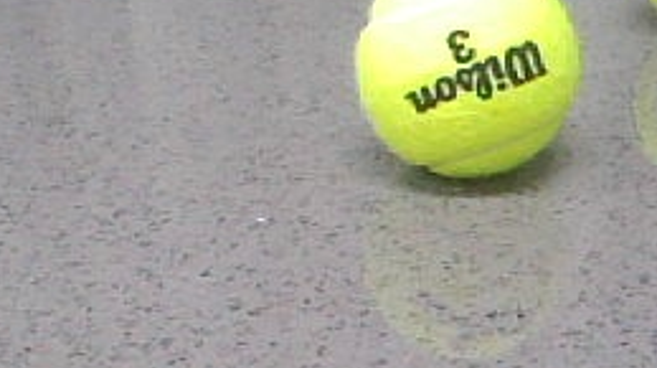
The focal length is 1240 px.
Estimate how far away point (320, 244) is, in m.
0.341
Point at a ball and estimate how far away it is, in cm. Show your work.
Location: (470, 44)
Endpoints: (368, 20), (566, 110)
Size in the image = √((566 - 368)² + (110 - 20)²) = 217 px
Physical size ≈ 6.4 cm
Distance from the camera = focal length × physical size / size in the image = 1240 × 6.4 / 217 = 36.6 cm
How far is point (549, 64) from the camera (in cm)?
35.6
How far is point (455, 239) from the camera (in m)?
0.343
